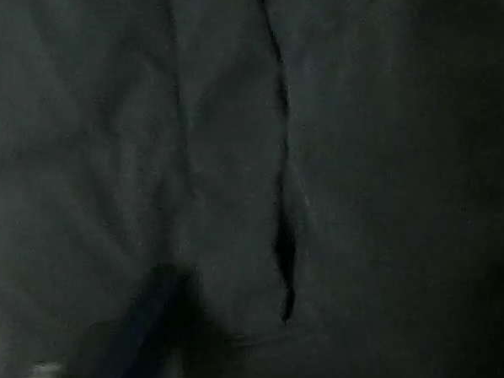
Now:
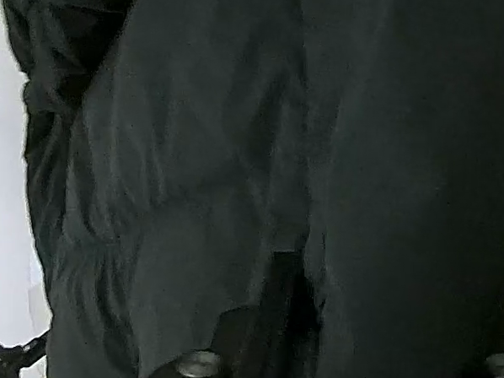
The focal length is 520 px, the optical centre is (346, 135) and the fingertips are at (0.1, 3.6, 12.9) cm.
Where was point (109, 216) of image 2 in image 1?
out of view
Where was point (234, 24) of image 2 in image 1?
out of view
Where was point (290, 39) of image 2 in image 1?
out of view
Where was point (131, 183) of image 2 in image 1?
out of view
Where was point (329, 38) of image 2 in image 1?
out of view
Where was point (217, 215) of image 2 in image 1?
[53, 185]
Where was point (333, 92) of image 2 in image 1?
[228, 60]
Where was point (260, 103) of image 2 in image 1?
[107, 56]
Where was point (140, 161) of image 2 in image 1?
out of view
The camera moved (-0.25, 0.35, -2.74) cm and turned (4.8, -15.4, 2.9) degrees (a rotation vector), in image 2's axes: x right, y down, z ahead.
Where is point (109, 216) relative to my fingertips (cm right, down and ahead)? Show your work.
Same point in image 1: out of view, so can't triangulate
Depth ≈ 29.8 cm
Right of the camera ≈ -14.9 cm
Down from the camera ≈ 5.1 cm
Offset = (right, down, depth) - fingertips = (-14.9, 5.1, 29.8) - (0.1, 3.6, 12.9) = (-15.0, 1.5, 16.9) cm
If I closed now, would that point be between the fingertips? no
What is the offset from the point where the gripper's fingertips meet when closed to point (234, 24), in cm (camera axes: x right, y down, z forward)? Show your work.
Same point in image 1: out of view, so can't triangulate
Depth ≈ 20.2 cm
Right of the camera ≈ -4.5 cm
Down from the camera ≈ -4.5 cm
Offset = (right, down, depth) - fingertips = (-4.5, -4.5, 20.2) - (0.1, 3.6, 12.9) = (-4.6, -8.1, 7.3) cm
If I closed now, would that point be between the fingertips? no
